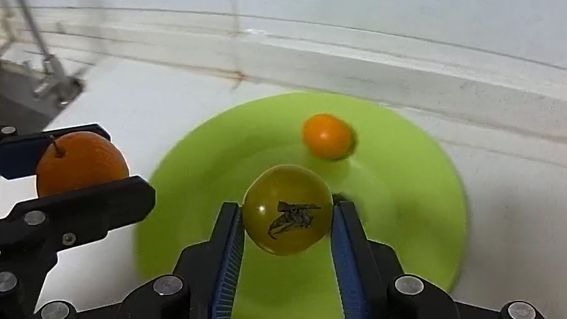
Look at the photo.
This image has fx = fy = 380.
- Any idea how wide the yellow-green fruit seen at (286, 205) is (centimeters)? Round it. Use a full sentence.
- Side to side, the width of the yellow-green fruit seen at (286, 205) is about 3 cm.
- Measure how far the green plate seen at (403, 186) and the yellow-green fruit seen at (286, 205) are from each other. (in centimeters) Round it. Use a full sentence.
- The distance separating the green plate seen at (403, 186) and the yellow-green fruit seen at (286, 205) is roughly 16 cm.
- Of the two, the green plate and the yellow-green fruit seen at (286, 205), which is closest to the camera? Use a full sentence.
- Measured from the camera, the closer of the green plate and the yellow-green fruit seen at (286, 205) is the yellow-green fruit.
